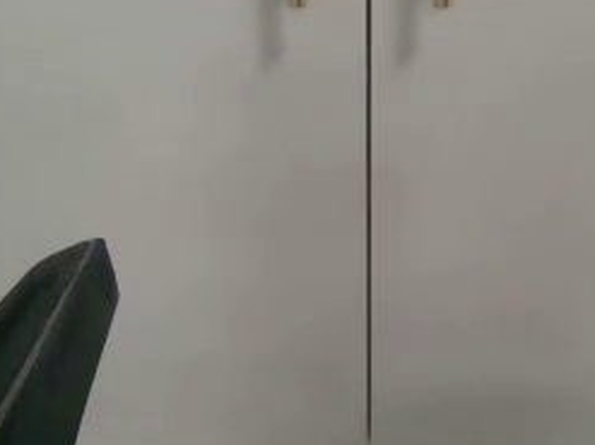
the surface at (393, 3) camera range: 42.7 cm.
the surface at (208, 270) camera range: 56.5 cm.
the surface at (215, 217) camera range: 53.4 cm.
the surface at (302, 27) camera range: 44.8 cm.
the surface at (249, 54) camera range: 46.1 cm.
